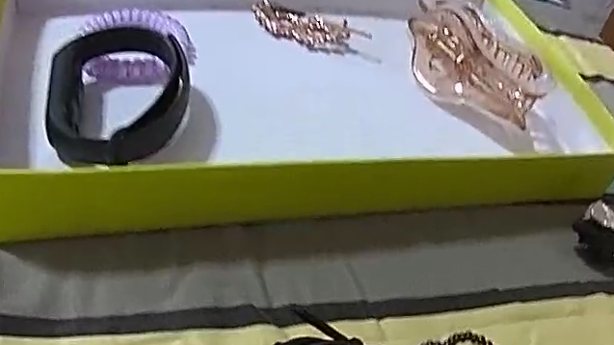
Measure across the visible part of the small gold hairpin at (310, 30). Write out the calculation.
True span ~ 5.1 cm
Edges: (253, 16), (351, 40)
Span in pixels = sqrt((351 - 253)**2 + (40 - 16)**2) = 101 px
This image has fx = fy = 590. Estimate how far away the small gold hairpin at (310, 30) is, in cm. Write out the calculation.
Depth = focal length * true span / span in pixels = 590 * 5.1 / 101 = 29.8 cm
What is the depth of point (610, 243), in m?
0.219
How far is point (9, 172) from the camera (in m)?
0.162
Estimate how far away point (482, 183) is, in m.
0.219
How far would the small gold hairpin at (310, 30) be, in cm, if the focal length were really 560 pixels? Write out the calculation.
Depth = focal length * true span / span in pixels = 560 * 5.1 / 101 = 28.3 cm
